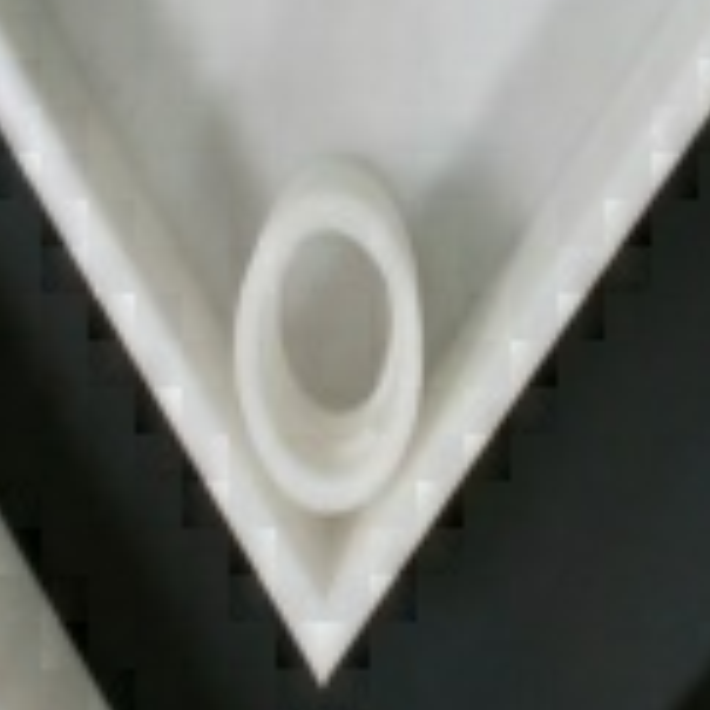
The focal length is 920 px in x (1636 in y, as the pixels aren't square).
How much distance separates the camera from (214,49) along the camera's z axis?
0.591 ft

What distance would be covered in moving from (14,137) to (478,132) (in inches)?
3.26

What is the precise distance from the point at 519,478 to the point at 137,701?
86 millimetres

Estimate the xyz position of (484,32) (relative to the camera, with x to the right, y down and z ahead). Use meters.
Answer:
(0.025, -0.035, 0.178)

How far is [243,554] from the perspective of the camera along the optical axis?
19.7cm

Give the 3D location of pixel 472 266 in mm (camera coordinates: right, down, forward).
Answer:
(23, -10, 184)

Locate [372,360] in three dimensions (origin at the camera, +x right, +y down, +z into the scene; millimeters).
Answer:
(4, 1, 189)

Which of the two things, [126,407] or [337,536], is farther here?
[126,407]

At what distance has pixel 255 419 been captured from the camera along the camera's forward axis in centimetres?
16.2

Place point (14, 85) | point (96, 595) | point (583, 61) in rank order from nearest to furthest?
point (14, 85) < point (583, 61) < point (96, 595)

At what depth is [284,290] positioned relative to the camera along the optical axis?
0.19 m

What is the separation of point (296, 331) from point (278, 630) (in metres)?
0.04

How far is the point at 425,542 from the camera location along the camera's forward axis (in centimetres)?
19.5

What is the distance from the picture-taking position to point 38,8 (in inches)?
6.97

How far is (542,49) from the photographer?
0.18 m

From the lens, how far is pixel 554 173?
181 millimetres

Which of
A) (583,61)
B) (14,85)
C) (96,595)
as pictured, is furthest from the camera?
(96,595)

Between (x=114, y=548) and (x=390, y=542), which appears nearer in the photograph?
(x=390, y=542)

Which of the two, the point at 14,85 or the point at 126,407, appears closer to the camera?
the point at 14,85

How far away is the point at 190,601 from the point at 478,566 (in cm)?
6.1

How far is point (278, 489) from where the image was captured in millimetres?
170

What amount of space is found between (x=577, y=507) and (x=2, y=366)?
4.68 inches

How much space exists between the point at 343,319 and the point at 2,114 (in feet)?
0.21
